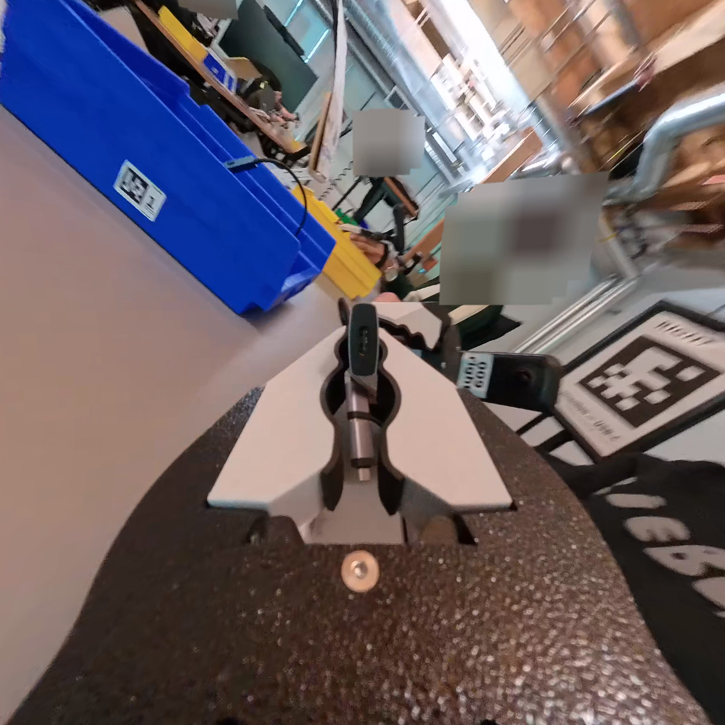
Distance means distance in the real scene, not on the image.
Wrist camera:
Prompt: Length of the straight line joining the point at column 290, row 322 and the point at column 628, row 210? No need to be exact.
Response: 440 cm

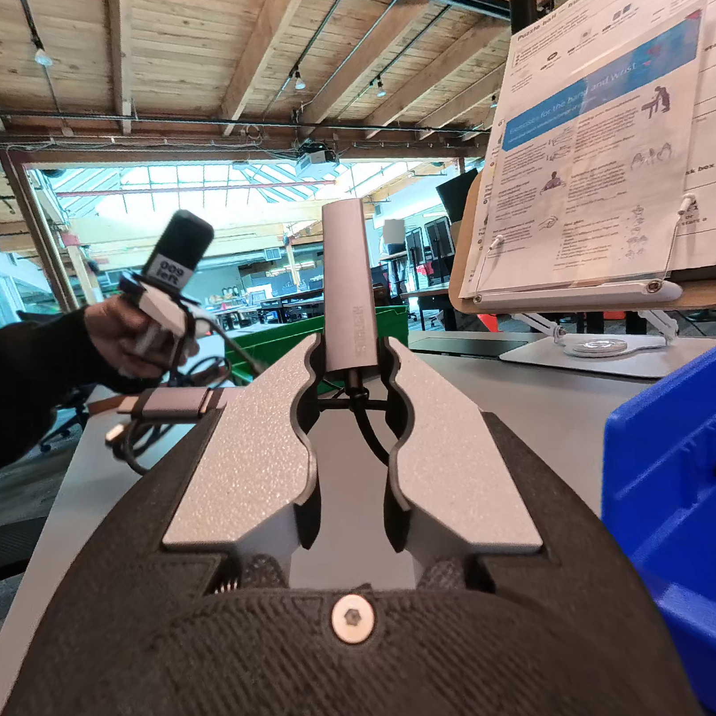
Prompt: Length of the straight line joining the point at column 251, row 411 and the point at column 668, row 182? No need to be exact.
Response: 46 cm

